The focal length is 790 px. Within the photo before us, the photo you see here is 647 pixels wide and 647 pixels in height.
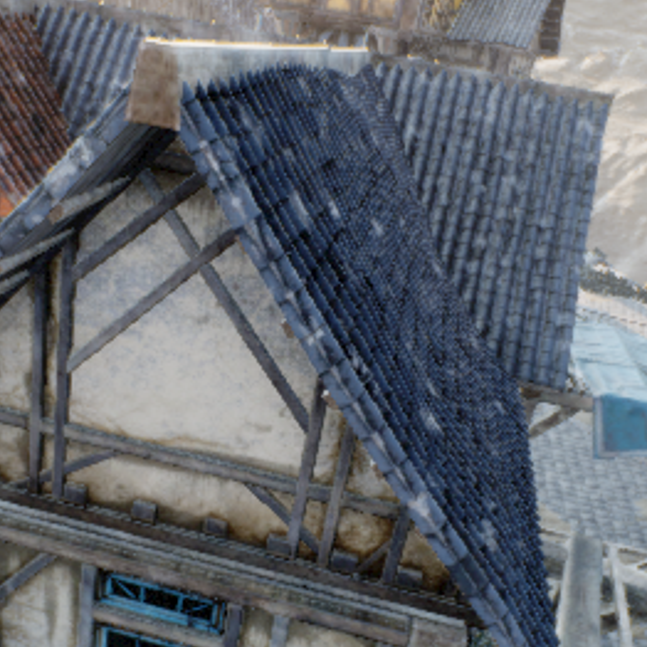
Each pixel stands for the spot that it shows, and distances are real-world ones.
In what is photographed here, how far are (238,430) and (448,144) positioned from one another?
6.41 m

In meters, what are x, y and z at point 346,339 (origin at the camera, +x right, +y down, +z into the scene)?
(0.11, 0.09, 3.93)

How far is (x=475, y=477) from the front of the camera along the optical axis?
16.4ft

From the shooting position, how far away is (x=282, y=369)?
15.1ft

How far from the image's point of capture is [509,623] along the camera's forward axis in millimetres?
3997

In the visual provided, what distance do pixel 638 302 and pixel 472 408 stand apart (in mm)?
23211

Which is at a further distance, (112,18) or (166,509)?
(112,18)

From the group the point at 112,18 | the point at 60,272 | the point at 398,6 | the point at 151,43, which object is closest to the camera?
the point at 151,43

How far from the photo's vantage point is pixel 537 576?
5.13 m

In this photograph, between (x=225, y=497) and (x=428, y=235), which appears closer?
(x=225, y=497)

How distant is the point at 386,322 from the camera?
15.8 ft

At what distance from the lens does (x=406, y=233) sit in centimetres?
761

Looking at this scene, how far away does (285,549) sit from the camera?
4938 millimetres

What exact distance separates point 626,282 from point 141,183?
26515 millimetres

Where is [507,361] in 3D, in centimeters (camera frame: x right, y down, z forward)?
(207, 47, 905)

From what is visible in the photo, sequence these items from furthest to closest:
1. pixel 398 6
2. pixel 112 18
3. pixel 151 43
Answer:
pixel 398 6
pixel 112 18
pixel 151 43

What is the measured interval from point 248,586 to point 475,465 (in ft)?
5.62

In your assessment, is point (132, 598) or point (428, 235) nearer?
point (132, 598)

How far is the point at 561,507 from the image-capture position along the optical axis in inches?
526

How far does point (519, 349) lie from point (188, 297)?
5.51 metres

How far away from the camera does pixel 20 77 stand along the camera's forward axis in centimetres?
982

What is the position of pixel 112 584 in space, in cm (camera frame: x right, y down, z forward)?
(-140, 173, 504)

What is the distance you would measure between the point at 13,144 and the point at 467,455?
6.48 metres
